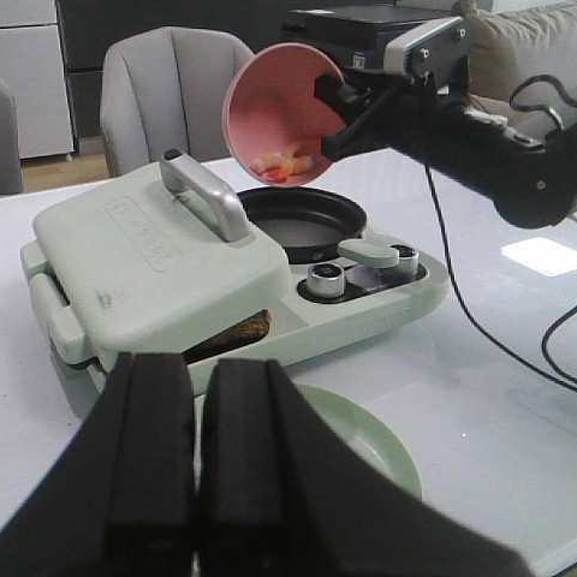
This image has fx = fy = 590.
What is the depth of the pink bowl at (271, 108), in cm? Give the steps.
Physical span ≈ 12.9 cm
Edges: (278, 45), (288, 185)
Span in pixels = sqrt((288 - 278)^2 + (185 - 45)^2) = 140 px
Depth = focal length * physical span / span in pixels = 590 * 12.9 / 140 = 54.4 cm
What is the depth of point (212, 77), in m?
1.484
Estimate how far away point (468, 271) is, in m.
0.681
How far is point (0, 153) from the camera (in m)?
1.683
